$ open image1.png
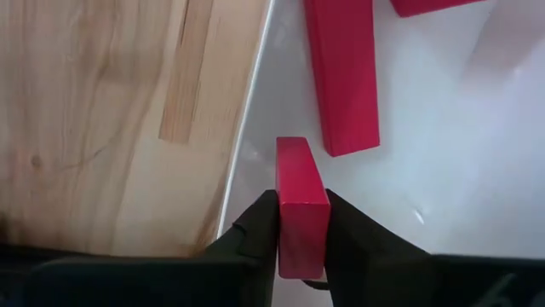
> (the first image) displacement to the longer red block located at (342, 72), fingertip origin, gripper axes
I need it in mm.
Right: 25 mm; up: 48 mm; forward: 51 mm.
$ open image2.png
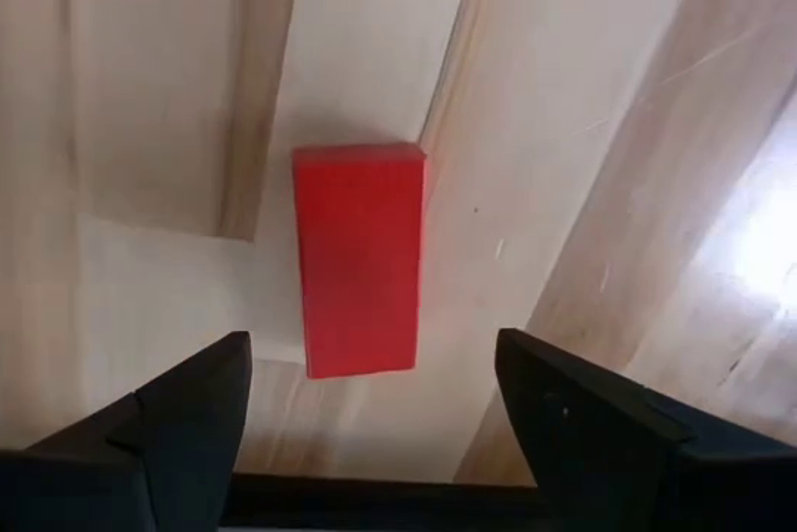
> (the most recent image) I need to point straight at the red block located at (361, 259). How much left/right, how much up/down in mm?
Left: 4 mm; up: 17 mm.
